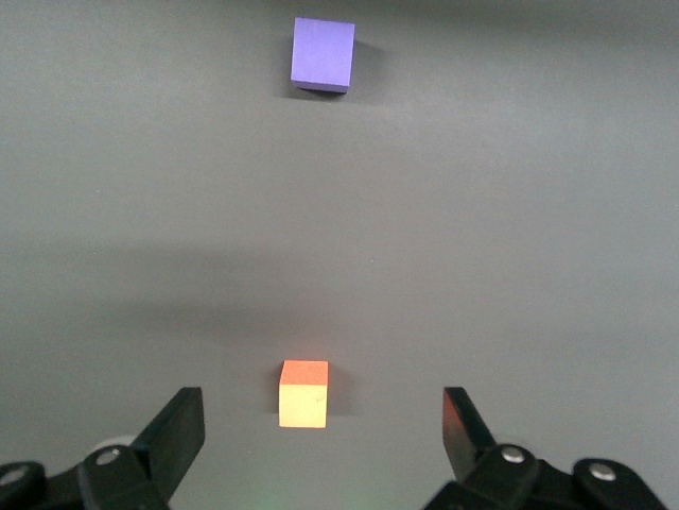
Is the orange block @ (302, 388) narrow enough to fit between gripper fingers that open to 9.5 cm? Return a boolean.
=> True
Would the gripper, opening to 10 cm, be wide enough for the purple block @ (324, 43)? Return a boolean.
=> True
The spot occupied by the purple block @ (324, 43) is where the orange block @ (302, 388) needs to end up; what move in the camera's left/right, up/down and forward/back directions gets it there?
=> 3.1 cm to the right; 38.4 cm up; 10.2 cm back.
